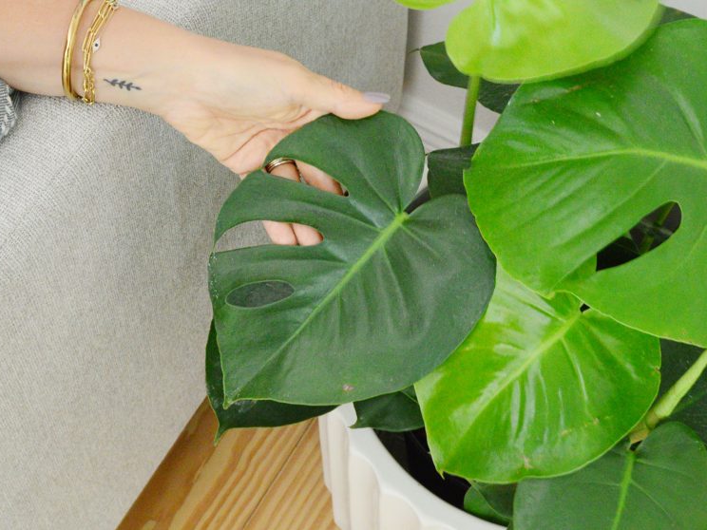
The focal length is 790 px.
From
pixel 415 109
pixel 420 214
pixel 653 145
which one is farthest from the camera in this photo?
pixel 415 109

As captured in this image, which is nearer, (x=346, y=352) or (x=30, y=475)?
(x=346, y=352)

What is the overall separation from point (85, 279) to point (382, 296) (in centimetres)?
32

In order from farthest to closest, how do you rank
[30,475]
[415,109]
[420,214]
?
[415,109] → [30,475] → [420,214]

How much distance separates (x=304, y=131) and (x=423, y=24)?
0.73 m

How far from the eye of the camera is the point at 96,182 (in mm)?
712

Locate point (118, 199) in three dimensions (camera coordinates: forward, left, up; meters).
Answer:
(0.75, 0.22, 0.06)

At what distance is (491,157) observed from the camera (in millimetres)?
524

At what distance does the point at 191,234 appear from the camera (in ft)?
2.88

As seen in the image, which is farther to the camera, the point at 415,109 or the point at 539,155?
the point at 415,109

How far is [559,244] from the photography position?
496 mm

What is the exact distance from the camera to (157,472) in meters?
1.15

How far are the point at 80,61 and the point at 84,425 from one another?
38 centimetres

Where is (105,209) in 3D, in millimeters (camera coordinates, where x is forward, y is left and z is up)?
(733, 231, 52)

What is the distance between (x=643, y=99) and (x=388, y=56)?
0.70 meters

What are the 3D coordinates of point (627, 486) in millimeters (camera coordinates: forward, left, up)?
(571, -199, -161)

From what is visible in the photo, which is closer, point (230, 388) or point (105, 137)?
point (230, 388)

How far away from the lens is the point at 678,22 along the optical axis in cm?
51

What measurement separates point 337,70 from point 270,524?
63 cm

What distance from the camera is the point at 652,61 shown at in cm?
52

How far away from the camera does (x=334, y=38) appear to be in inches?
39.6

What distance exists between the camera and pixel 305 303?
576 mm

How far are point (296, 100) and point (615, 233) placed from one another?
338mm
